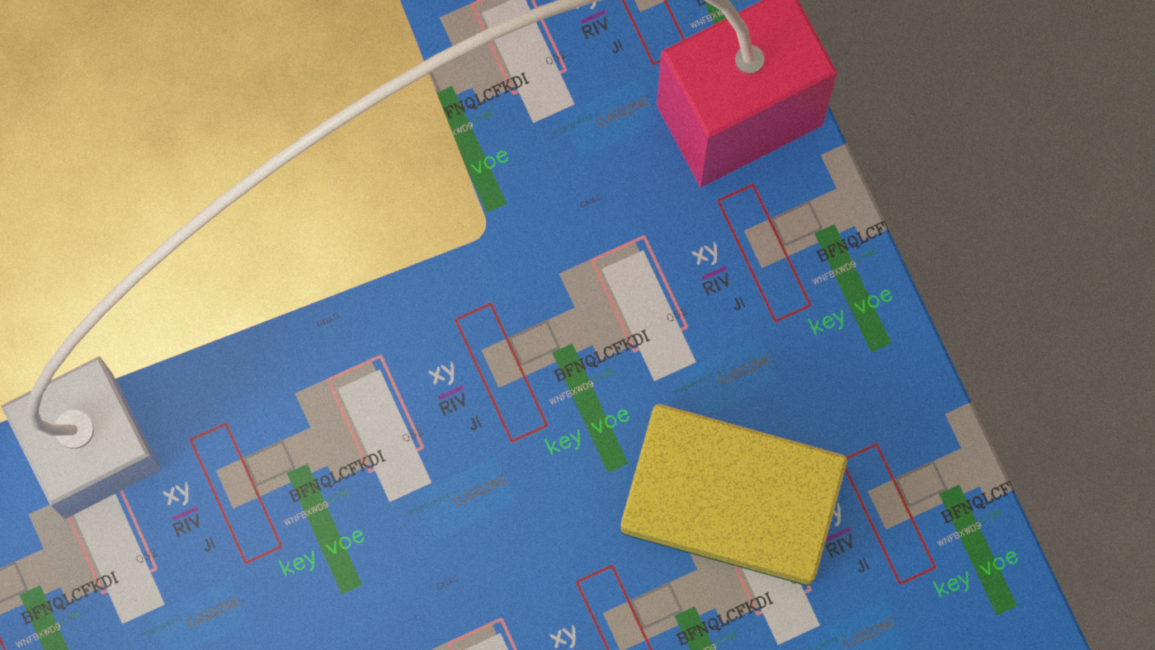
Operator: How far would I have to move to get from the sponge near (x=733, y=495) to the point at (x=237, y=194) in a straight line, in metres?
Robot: 0.4 metres
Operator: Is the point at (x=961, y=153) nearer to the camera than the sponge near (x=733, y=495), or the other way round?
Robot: The sponge near (x=733, y=495)
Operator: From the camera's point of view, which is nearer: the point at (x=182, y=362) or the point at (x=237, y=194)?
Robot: The point at (x=237, y=194)
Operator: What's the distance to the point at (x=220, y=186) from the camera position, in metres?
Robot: 2.4 metres
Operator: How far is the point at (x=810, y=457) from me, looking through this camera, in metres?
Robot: 2.3 metres
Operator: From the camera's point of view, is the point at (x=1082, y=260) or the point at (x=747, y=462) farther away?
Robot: The point at (x=1082, y=260)
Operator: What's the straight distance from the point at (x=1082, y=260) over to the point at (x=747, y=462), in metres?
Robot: 1.0 metres
